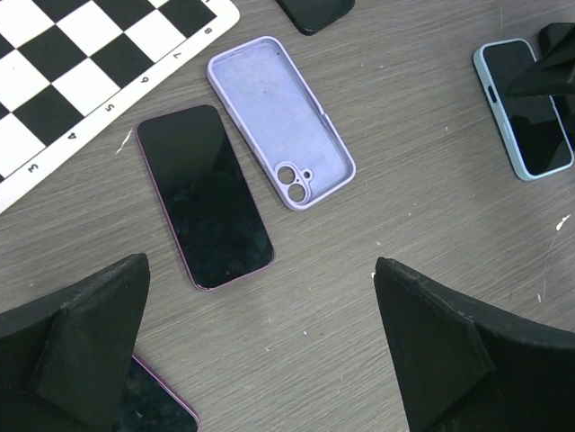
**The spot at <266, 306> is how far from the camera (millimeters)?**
It's 318 mm away.

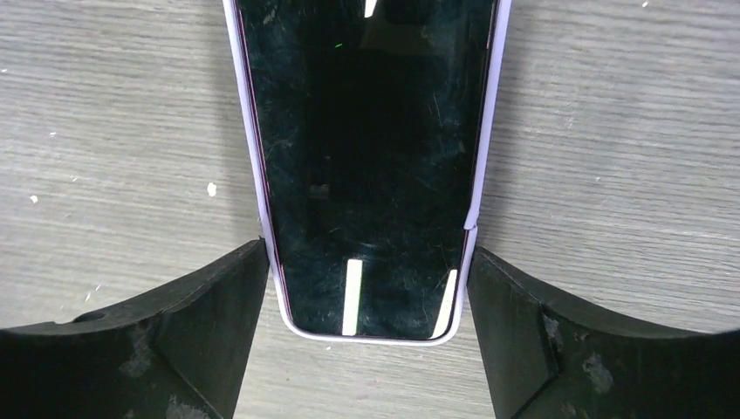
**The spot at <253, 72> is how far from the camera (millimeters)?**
It's 111 mm away.

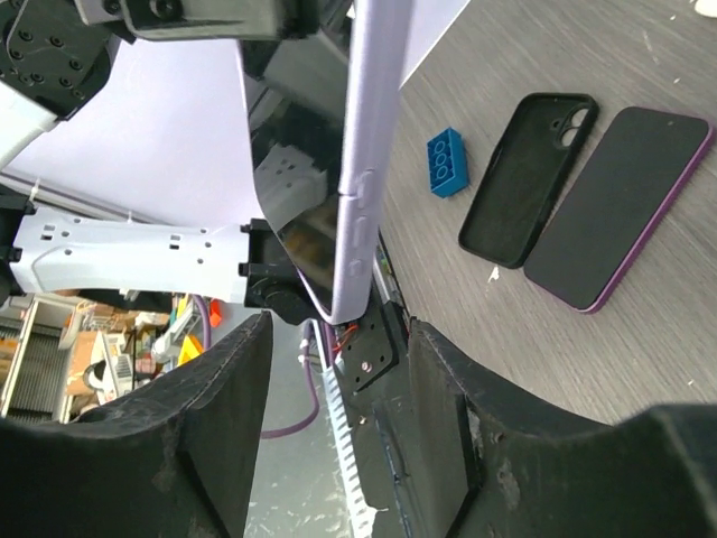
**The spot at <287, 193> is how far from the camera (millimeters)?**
It's 161 mm away.

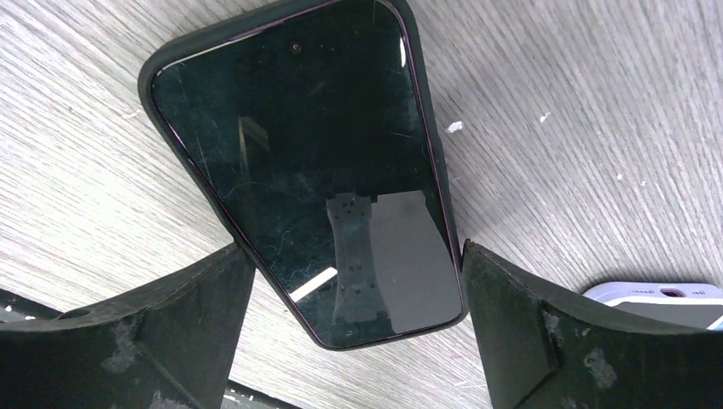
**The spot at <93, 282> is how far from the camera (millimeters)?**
It's 160 mm away.

